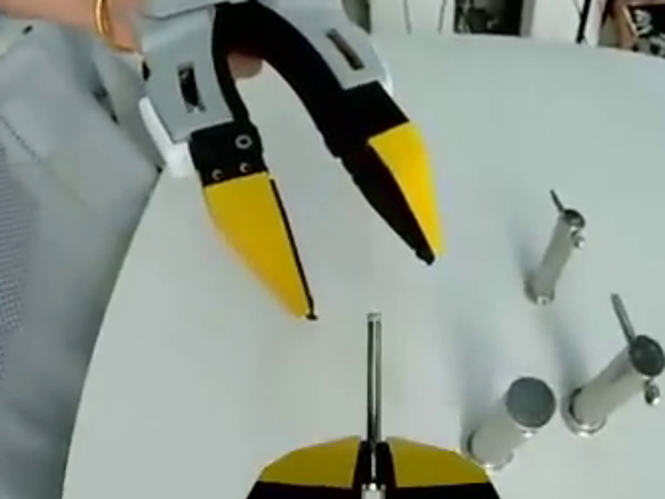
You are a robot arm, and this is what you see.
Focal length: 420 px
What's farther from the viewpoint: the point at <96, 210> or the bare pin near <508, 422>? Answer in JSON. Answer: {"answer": "point at <96, 210>"}
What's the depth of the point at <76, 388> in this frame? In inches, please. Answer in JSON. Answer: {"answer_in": 10.4}
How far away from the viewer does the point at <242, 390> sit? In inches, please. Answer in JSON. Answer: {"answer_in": 8.1}
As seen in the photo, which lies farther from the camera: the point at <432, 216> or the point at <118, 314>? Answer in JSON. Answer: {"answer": "point at <118, 314>"}
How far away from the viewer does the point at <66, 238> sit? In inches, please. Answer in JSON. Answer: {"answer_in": 10.9}
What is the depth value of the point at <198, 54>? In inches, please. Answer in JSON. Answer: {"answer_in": 5.5}
